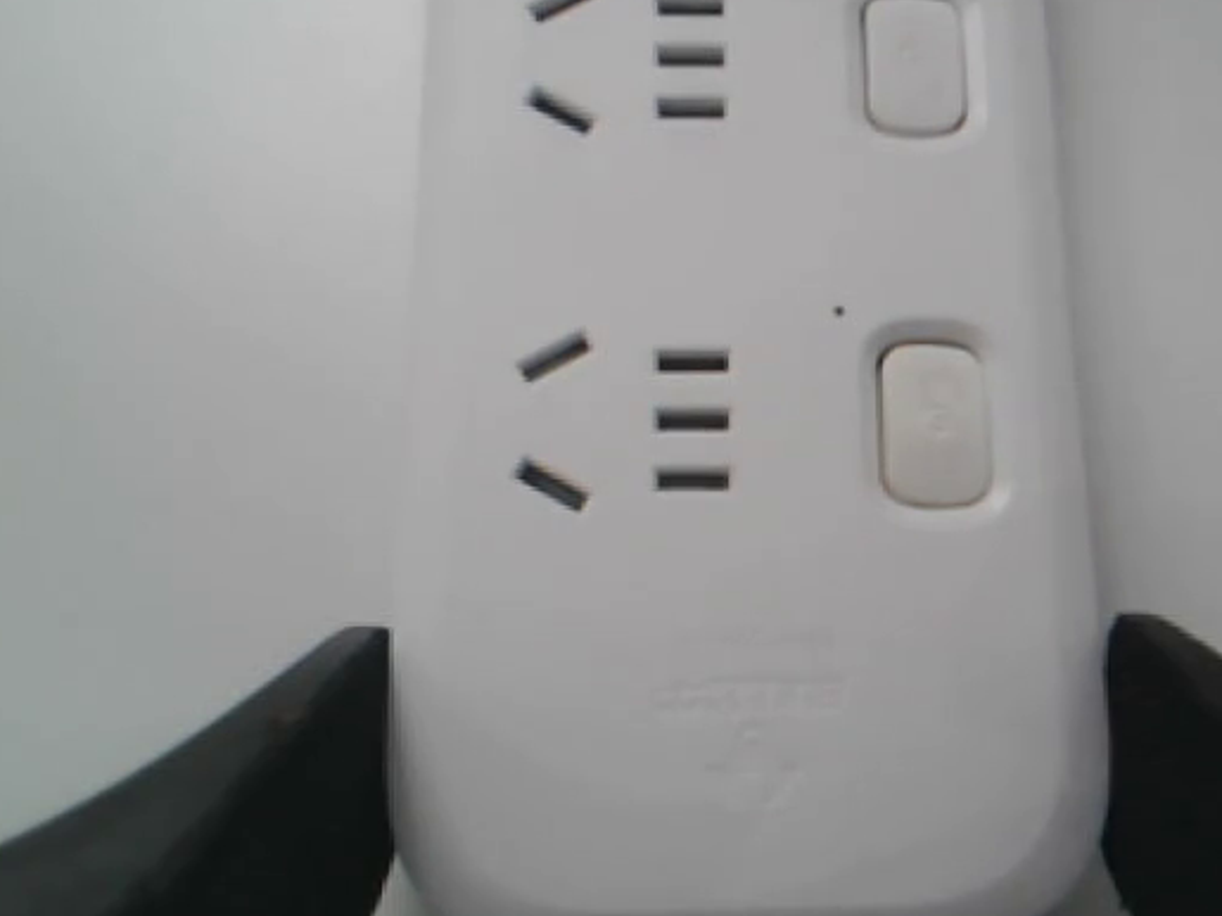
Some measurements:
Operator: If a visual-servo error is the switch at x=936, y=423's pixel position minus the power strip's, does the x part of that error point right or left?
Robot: Right.
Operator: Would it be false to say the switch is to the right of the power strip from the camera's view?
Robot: No.
